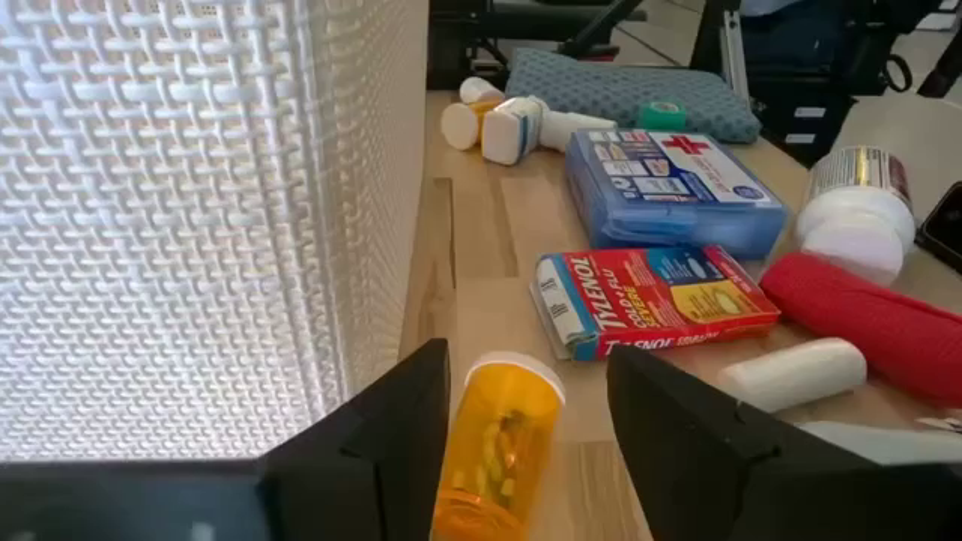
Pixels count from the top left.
Sideways adjustment for the vial @ x=498, y=442, in cm? Answer in a sentence.
Relative to the jaws, the side-to-side position of the vial @ x=498, y=442 is 0.5 cm left.
In the wrist cam, what up/down offset separates the end effector's pointing axis from the vial @ x=498, y=442, in cm? Answer in a sentence.
Looking through the wrist camera, the vertical separation between the gripper's forward line and the vial @ x=498, y=442 is 8.9 cm down.
How far ahead, along the approach direction, is the vial @ x=498, y=442 from the gripper fingers, in cm? Answer in a sentence.
The forward distance from the fingertips along the tool axis to the vial @ x=498, y=442 is 8.1 cm.
